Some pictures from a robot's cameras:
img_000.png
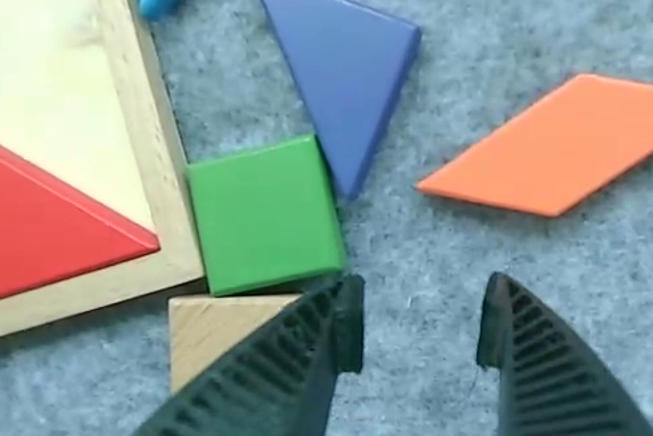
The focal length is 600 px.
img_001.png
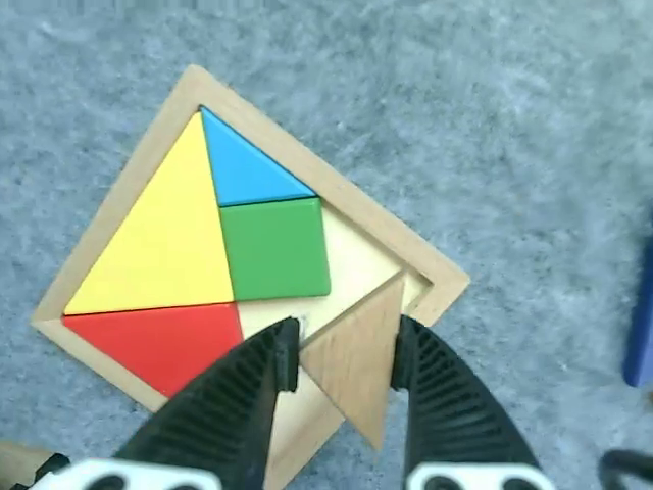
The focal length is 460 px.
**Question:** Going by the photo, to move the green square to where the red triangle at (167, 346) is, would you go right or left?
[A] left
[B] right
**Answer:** [A]

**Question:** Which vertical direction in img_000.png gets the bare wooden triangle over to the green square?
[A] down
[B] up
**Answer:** [B]

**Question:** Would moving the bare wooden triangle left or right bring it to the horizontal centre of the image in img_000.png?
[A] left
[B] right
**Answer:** [B]

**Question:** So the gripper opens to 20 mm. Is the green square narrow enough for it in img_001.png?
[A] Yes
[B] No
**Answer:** [B]

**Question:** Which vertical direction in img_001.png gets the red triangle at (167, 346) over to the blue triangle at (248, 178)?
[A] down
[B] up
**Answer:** [B]

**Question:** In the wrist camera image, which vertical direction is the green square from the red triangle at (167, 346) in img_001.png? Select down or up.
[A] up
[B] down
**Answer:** [A]

